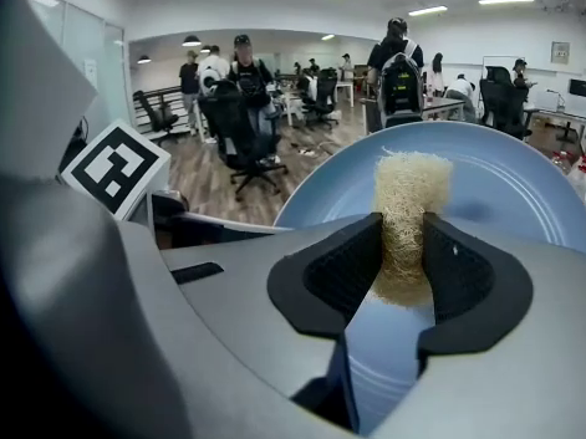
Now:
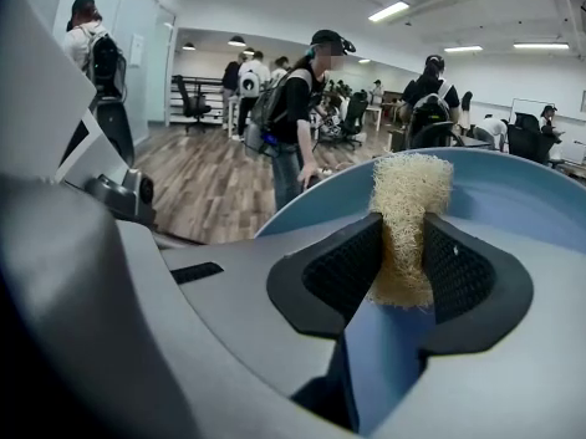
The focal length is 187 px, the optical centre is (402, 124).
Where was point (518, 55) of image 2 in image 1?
[483, 12]
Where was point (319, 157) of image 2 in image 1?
[296, 142]
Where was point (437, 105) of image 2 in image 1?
[405, 63]
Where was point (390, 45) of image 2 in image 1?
[350, 15]
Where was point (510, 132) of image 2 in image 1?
[484, 89]
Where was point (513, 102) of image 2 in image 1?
[483, 60]
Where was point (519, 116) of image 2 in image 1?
[490, 69]
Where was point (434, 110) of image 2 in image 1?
[403, 68]
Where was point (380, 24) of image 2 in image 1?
out of view
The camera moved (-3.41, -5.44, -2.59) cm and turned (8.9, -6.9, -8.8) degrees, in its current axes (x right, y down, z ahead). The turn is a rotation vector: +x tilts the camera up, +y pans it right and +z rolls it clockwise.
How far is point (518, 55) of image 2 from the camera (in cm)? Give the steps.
Match in image 1: (483, 12)
Lens distortion: too large to triangulate
Depth ≈ 485.8 cm
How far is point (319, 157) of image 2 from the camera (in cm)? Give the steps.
Match in image 1: (296, 142)
Lens distortion: too large to triangulate
Depth ≈ 295.0 cm
